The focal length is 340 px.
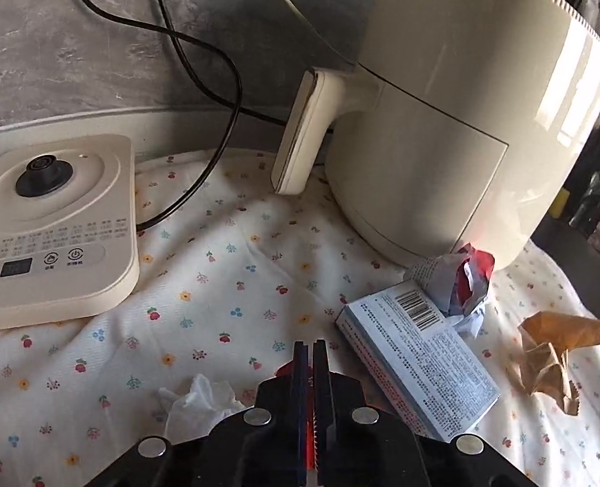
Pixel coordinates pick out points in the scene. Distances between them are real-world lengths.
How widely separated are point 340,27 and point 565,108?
26.6 centimetres

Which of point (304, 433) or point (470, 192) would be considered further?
point (470, 192)

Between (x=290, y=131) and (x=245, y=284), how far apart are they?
0.125m

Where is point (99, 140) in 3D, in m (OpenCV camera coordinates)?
(-0.205, -0.109, 0.291)

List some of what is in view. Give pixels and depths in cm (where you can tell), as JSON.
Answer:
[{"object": "crumpled red-white paper", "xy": [457, 280], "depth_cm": 20.1}, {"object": "blue-white box", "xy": [419, 359], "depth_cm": 17.7}, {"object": "cream air fryer", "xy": [460, 118], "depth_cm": 19.2}, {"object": "thin red wrapper", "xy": [310, 447]}, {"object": "white tissue", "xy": [197, 400], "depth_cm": 14.1}]

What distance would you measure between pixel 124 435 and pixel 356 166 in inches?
10.06

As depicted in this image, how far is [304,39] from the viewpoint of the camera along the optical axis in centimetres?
33.3

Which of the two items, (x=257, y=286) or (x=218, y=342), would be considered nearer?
(x=218, y=342)

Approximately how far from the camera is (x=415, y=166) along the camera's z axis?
8.91 inches

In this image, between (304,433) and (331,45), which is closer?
(304,433)

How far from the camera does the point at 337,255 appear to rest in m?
0.259

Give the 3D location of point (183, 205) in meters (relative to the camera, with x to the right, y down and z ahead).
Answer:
(-0.100, -0.034, 0.276)

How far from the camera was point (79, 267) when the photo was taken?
17.2cm

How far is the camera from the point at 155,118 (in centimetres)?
32.2

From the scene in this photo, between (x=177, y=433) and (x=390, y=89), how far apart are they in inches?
10.02

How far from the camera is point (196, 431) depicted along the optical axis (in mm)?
128

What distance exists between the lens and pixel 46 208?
0.664ft

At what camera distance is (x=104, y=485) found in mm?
48
